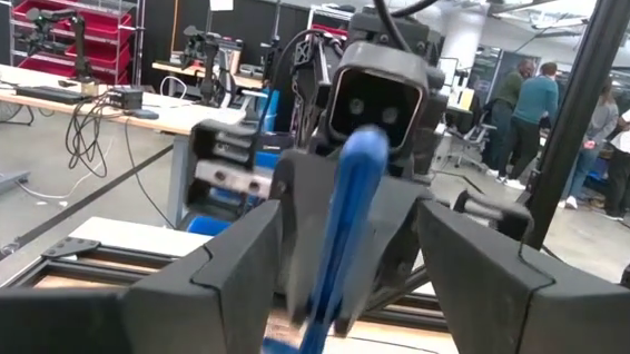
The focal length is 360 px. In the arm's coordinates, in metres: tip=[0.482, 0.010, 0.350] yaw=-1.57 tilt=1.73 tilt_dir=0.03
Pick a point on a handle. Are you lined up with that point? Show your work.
Handle: at (350, 209)
Going straight down, the gripper lands at: (332, 305)
Gap right in the picture ≈ -0.005 m, ignoring height (the point only appears right of the landing spot because of the viewpoint)
Gap up in the picture ≈ -0.020 m, ignoring height (the point only appears above the landing spot because of the viewpoint)
Picture right, in the arm's axes = (cos(yaw), sin(yaw)) = (cos(-1.57), sin(-1.57)) = (0.001, -1.000)
Picture up, in the arm's axes = (-sin(yaw), cos(yaw)) = (1.000, 0.001)
Move = gap right * picture right + gap up * picture up = -0.005 * (0.001, -1.000) + (-0.020) * (1.000, 0.001) = (-0.020, 0.005) m
Goal = tip + move = (0.482, 0.010) + (-0.020, 0.005) = (0.462, 0.015) m
Distance to move = sqrt((-0.020)^2 + 0.005^2) = 0.021 m
Lined up (within 0.02 m)? 0.021 >= 0.02, so no
